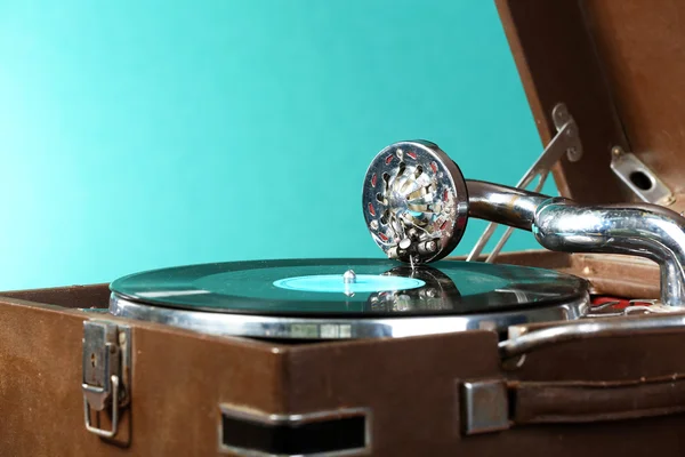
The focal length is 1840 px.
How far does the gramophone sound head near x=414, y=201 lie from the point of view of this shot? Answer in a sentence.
The gramophone sound head near x=414, y=201 lies at roughly 1.000 meters from the camera.
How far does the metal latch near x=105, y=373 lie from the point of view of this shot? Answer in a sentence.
The metal latch near x=105, y=373 lies at roughly 0.844 meters from the camera.
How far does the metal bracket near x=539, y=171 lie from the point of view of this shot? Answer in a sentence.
The metal bracket near x=539, y=171 lies at roughly 1.206 meters from the camera.
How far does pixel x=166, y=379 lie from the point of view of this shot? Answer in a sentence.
Pixel x=166, y=379 lies at roughly 0.817 meters from the camera.
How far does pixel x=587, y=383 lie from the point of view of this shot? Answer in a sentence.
Pixel x=587, y=383 lies at roughly 0.831 meters from the camera.
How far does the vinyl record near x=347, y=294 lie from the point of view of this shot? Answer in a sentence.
The vinyl record near x=347, y=294 lies at roughly 0.900 meters from the camera.
